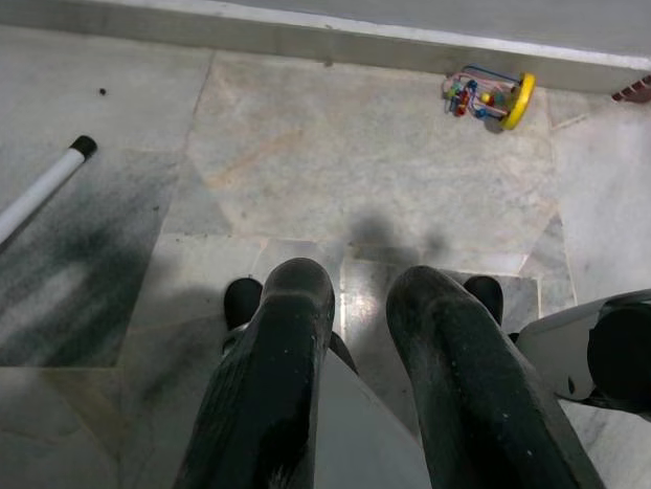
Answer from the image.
the surface at <85, 447> distance from lens (cm): 58.1
point-to-point distance the surface at <332, 200>–the surface at <546, 160> (cm): 36.1
distance the surface at <186, 160> to the surface at <562, 197> (cm): 59.5
the surface at <85, 447> to the surface at <256, 132> straight line (cm): 50.4
camera depth of the surface at <256, 132> (cm): 64.4
depth reading for the surface at <186, 160> (cm): 63.0
the surface at <456, 249> camera depth (cm): 65.8
